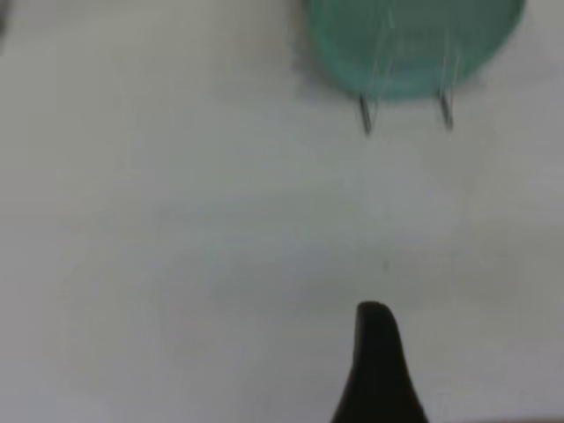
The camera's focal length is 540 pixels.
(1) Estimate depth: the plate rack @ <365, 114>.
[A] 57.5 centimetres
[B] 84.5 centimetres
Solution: [A]
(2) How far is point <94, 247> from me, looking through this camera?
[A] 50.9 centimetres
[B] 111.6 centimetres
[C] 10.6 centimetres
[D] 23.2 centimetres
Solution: [A]
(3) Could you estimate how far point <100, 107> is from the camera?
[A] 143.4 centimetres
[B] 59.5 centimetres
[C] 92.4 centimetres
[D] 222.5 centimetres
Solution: [B]
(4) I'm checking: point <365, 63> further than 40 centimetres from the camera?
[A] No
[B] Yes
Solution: [B]
